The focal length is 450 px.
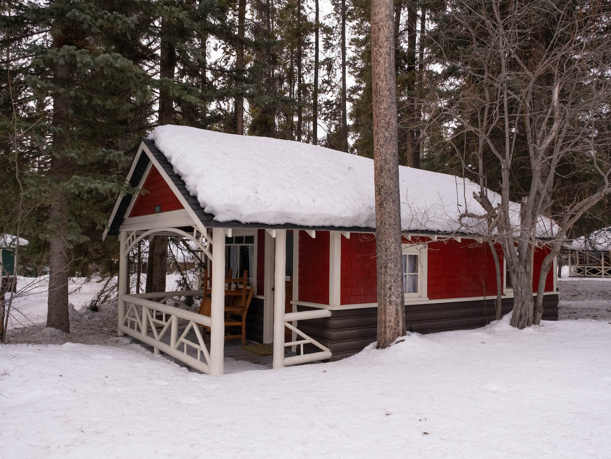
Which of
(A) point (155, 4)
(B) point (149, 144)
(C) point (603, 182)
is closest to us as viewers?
(B) point (149, 144)

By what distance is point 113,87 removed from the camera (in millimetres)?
9785

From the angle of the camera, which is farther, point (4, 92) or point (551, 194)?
point (551, 194)

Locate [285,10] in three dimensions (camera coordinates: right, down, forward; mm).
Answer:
(-947, -10173, 20696)

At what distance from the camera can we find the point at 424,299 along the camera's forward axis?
30.6 feet

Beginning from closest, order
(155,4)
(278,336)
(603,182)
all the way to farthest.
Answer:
(278,336)
(155,4)
(603,182)

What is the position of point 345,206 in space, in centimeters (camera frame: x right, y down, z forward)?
(70, -40, 778)

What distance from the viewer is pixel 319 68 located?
76.5ft

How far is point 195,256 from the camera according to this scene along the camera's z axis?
13.4 m

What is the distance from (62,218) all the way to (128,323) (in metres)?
2.87

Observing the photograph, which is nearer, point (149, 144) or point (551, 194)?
point (149, 144)

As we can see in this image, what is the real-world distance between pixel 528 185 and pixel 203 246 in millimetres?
11569

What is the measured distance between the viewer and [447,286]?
980cm

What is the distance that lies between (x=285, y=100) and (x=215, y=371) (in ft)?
28.4

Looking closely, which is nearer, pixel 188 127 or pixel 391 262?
pixel 391 262

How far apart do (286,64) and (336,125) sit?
4.44 m

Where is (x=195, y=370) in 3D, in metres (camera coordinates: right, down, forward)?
(-1.85, 2.37, 7.50)

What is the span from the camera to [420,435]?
4.15 metres

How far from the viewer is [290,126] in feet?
65.6

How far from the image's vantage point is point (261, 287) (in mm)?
9584

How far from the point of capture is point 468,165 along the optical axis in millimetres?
15786

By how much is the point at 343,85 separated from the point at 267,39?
690 cm

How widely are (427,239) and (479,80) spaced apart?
4.08m
